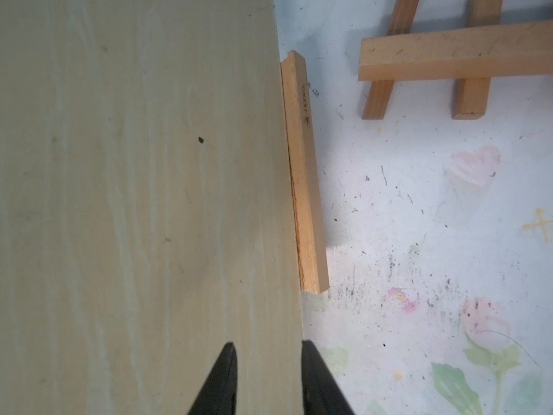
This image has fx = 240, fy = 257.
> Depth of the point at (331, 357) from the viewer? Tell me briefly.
Estimated at 251 millimetres.
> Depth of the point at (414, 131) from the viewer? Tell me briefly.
Estimated at 239 millimetres.
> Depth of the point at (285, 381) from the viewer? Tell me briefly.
Estimated at 183 millimetres.
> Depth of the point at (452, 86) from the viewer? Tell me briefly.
Estimated at 234 millimetres.
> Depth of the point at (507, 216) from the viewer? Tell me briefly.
Estimated at 219 millimetres.
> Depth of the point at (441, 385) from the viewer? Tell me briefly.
Estimated at 225 millimetres.
